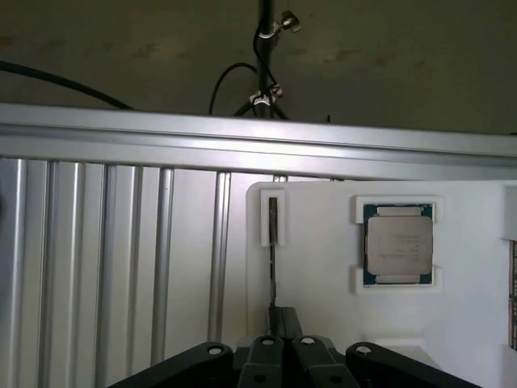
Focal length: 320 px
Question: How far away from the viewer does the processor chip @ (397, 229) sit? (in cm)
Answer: 20.2 centimetres

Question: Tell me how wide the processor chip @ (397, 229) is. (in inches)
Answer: 1.7 inches

